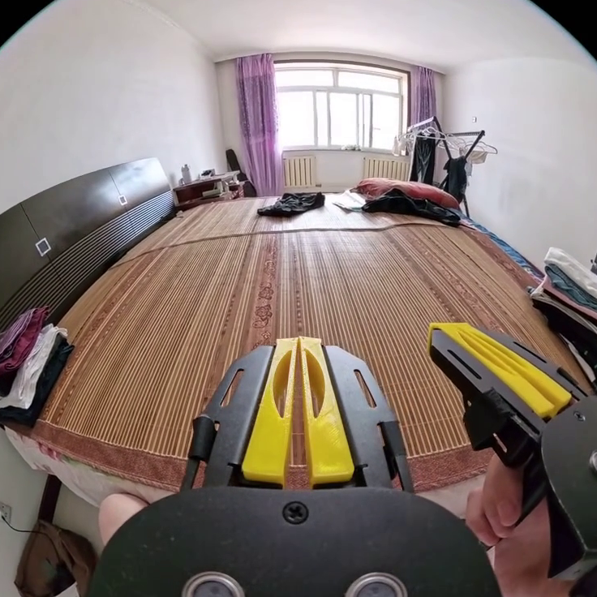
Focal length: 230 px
Input: Is a bed visible? Answer yes or no.
Output: Yes.
Input: From the camera, how far is the surface at x=238, y=155 in centimetres? Answer in a sentence.
Output: It's 615 cm away.
